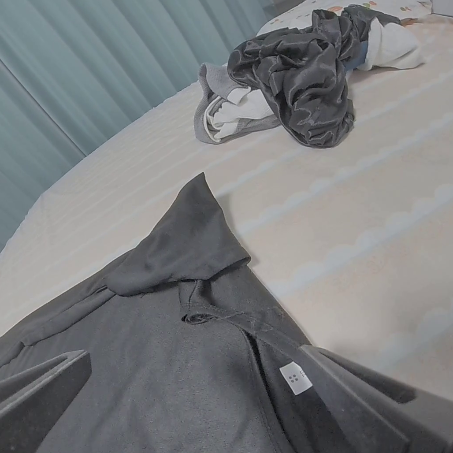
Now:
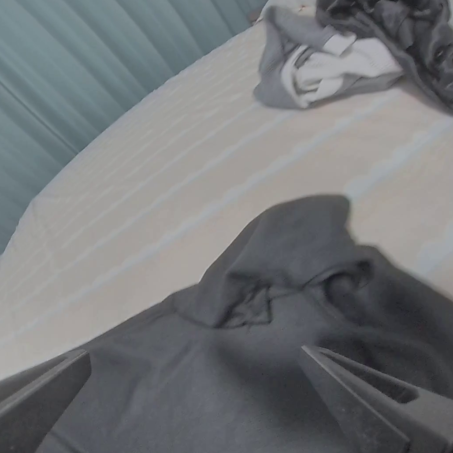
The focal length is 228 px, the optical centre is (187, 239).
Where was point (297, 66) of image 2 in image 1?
[212, 113]
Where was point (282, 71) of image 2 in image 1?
[204, 115]
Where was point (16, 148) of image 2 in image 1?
[32, 145]
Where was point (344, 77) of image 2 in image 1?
[239, 120]
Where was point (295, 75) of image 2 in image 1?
[209, 119]
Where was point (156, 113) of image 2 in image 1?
[144, 132]
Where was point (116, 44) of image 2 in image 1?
[125, 61]
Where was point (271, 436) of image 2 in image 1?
[114, 322]
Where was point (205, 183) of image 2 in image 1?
[142, 193]
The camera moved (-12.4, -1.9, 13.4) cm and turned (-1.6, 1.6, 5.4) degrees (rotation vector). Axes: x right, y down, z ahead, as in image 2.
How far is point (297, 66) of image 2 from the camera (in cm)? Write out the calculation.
In image 1: (212, 113)
Lens distortion: too large to triangulate
Depth: about 22.3 cm
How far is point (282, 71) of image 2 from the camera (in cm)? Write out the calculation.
In image 1: (204, 115)
Lens distortion: too large to triangulate
Depth: about 23.4 cm
